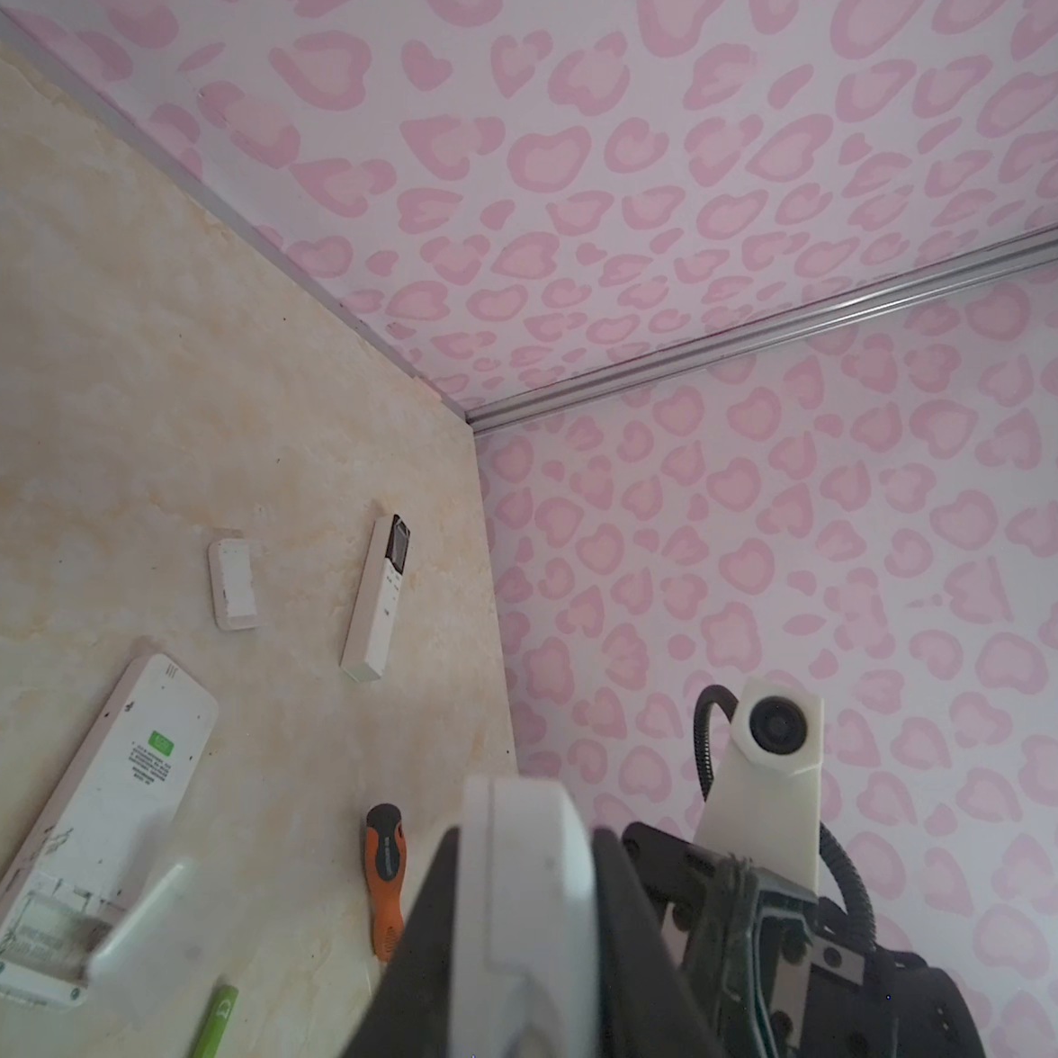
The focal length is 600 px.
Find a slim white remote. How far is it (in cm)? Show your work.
Position in the image: (376, 600)
Edges: (360, 680), (395, 515)
Apparent size = sqrt((395 - 360)**2 + (680 - 515)**2) = 169 px
Physical size ~ 15.2 cm
Distance from the camera = focal length * physical size / apparent size = 600 * 15.2 / 169 = 54.0 cm
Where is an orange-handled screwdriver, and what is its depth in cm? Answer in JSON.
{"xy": [385, 865], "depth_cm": 45.8}
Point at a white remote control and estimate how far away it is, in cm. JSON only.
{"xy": [527, 912], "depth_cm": 6.6}
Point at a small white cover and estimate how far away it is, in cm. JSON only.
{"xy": [235, 584], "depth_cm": 39.9}
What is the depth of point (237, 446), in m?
0.432
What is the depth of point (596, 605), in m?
0.894
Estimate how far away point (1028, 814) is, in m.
0.702
